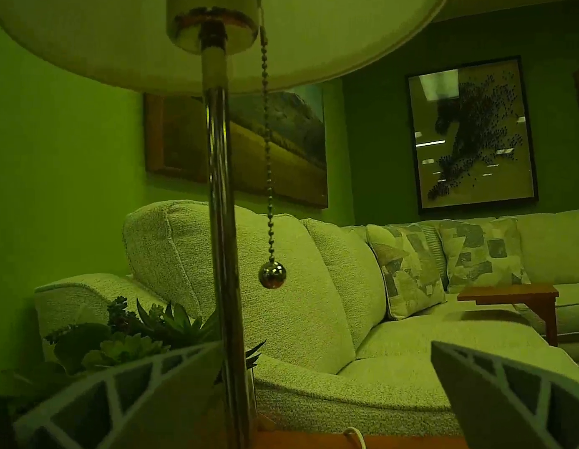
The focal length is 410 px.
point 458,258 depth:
212 centimetres
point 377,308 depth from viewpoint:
157 centimetres
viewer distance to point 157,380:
9 centimetres
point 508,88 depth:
253 centimetres
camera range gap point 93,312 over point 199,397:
54 centimetres
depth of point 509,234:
211 centimetres
